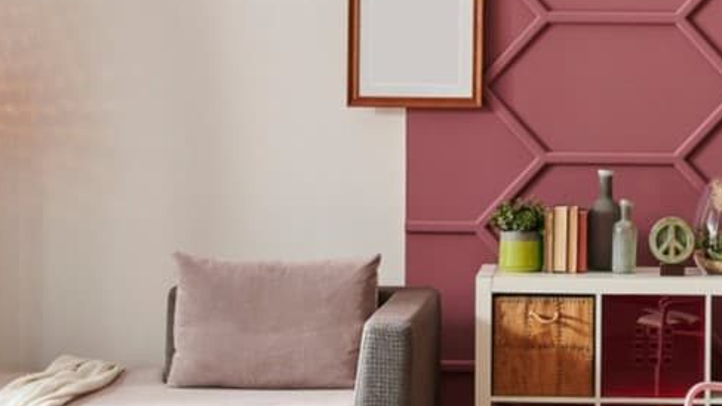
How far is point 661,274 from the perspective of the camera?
492 cm

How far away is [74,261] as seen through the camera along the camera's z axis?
537 cm

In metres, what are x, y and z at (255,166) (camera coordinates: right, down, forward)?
(-0.33, -0.12, 5.33)

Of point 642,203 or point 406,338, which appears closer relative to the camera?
point 406,338

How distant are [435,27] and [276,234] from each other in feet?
2.71

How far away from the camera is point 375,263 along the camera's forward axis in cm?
496

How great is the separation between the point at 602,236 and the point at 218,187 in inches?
48.6

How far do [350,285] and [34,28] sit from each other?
134 cm

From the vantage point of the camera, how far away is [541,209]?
16.2 feet

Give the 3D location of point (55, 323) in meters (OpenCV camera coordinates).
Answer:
(-0.97, 0.38, 5.38)

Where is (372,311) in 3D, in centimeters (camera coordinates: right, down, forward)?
(4, 32, 495)

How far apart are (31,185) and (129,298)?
18.6 inches

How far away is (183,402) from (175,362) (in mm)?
340

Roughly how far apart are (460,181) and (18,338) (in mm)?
1492

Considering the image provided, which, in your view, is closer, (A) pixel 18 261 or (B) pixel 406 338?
(B) pixel 406 338

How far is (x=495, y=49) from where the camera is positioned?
5242 millimetres

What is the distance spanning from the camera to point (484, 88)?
17.2 ft

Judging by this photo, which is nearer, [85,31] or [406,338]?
[406,338]

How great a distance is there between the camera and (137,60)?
5.33 metres

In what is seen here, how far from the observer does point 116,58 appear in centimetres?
533

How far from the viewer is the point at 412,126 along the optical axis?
5.29 meters
